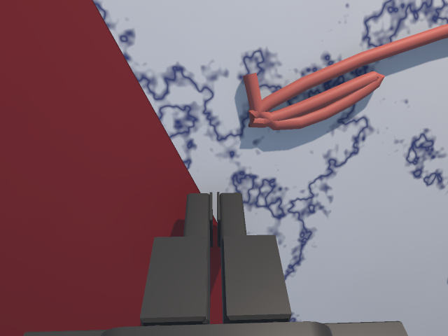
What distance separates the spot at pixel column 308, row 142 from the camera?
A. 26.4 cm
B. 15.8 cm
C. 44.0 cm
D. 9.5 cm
B. 15.8 cm
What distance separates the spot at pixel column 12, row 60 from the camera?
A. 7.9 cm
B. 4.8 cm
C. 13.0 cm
C. 13.0 cm
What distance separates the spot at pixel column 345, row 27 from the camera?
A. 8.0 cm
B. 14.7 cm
B. 14.7 cm
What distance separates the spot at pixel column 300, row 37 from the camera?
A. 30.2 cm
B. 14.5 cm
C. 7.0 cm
B. 14.5 cm
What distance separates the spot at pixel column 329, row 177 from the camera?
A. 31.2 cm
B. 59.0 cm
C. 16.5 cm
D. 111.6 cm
C. 16.5 cm
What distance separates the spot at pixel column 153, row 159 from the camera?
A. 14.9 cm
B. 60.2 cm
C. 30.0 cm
A. 14.9 cm
